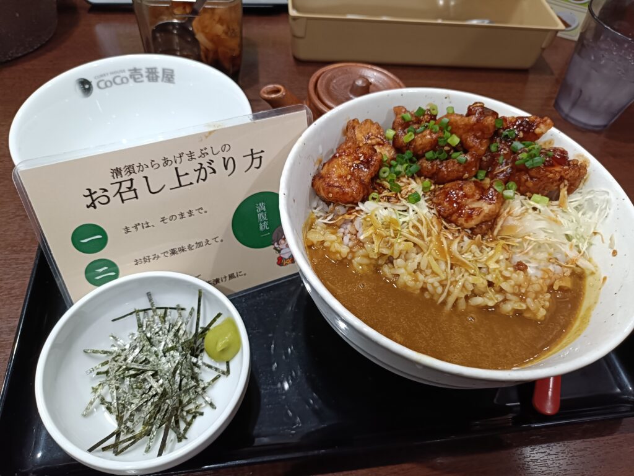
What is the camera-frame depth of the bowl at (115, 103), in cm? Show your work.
Opposite edges: (9, 131), (239, 86)
Real size across the line of sight: about 16.5 cm
Size in the image = sqrt((239 - 9)^2 + (131 - 86)^2) = 234 px
Focal length: about 460 px
Distance from the camera = focal length * real size / size in the image = 460 * 16.5 / 234 = 32.4 cm
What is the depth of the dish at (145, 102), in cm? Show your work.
Opposite edges: (8, 136), (242, 89)
Real size across the line of sight: about 16.7 cm
Size in the image = sqrt((242 - 8)^2 + (136 - 89)^2) = 239 px
Distance from the camera = focal length * real size / size in the image = 460 * 16.7 / 239 = 32.1 cm
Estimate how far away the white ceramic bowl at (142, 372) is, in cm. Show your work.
Opposite edges: (35, 373), (248, 372)
Real size across the line of sight: about 11.7 cm
Size in the image = sqrt((248 - 35)^2 + (373 - 372)^2) = 213 px
Distance from the camera = focal length * real size / size in the image = 460 * 11.7 / 213 = 25.3 cm
